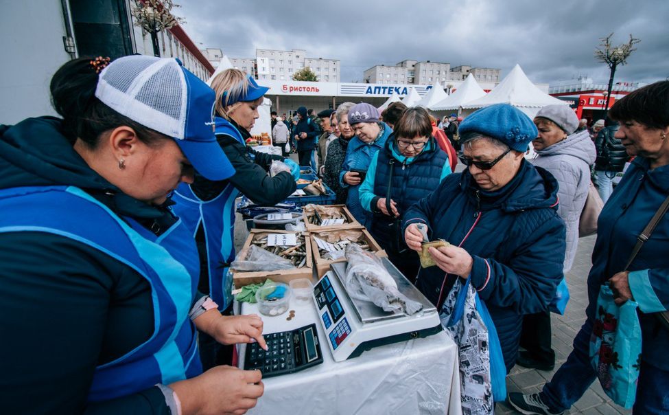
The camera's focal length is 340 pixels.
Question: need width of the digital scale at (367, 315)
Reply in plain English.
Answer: About 31.8 cm, judging by the image.

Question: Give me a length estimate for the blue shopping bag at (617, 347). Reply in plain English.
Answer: My estimate is 36.6 cm.

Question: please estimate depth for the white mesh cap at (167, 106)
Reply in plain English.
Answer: The camera is 63.5 cm from the white mesh cap at (167, 106).

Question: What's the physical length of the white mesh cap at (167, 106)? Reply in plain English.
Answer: Roughly 30.7 cm at its longest.

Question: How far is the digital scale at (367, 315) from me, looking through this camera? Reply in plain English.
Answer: About 87.6 cm from the camera.

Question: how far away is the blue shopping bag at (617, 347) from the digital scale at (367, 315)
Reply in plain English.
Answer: Straight line: 78.8 cm.

